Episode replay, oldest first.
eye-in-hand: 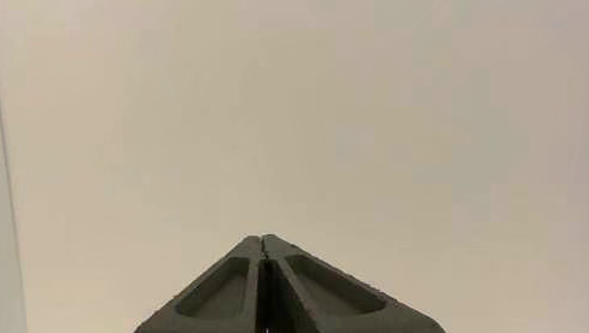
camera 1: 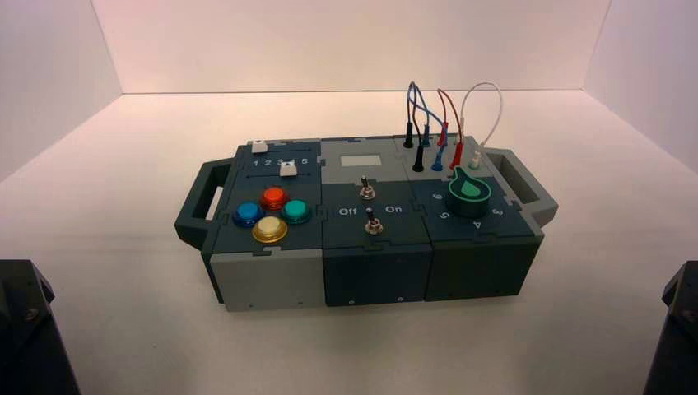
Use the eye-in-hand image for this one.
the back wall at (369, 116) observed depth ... 59.2 centimeters
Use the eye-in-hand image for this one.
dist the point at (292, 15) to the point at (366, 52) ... 8.8 centimeters
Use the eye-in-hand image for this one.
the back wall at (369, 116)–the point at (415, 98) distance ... 5.2 centimeters
